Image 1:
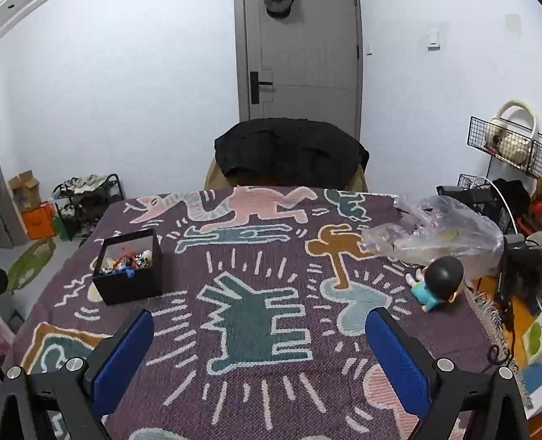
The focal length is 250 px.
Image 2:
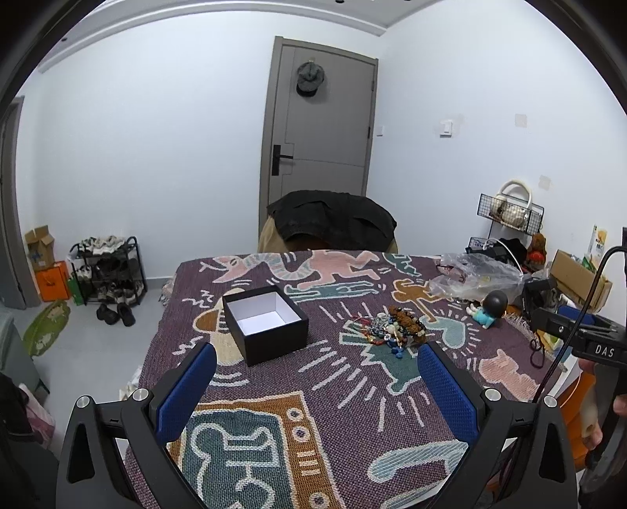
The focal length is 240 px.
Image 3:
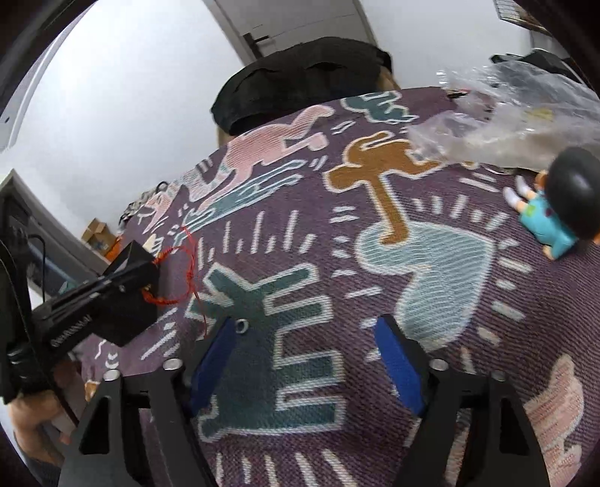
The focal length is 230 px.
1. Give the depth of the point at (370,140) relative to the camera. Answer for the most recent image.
The depth is 10.6 in.
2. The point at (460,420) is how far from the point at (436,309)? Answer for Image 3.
approx 3.0 in
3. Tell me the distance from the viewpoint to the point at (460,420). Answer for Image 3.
About 3.3 in.
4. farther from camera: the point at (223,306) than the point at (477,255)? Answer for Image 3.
Yes.
